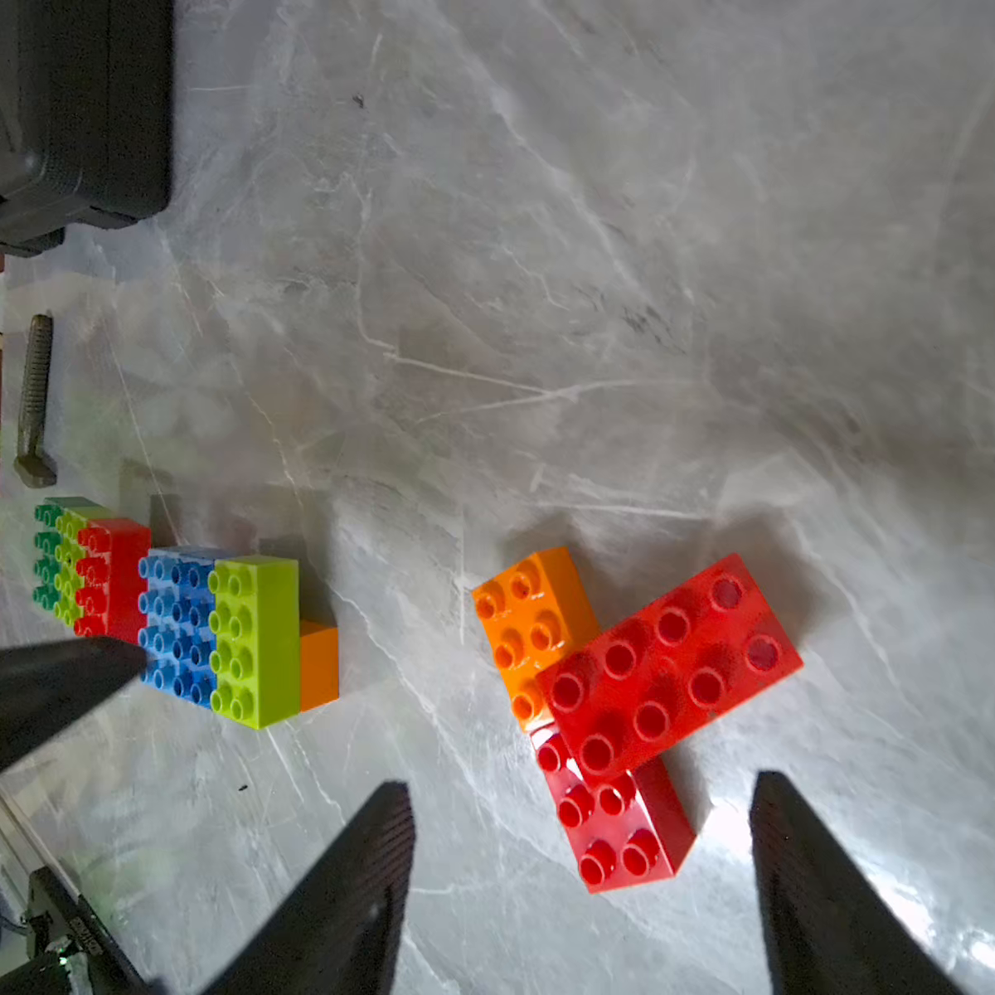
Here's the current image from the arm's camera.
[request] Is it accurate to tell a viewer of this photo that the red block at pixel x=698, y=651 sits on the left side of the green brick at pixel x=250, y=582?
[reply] no
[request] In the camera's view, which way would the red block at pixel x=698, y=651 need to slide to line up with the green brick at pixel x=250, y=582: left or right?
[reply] left
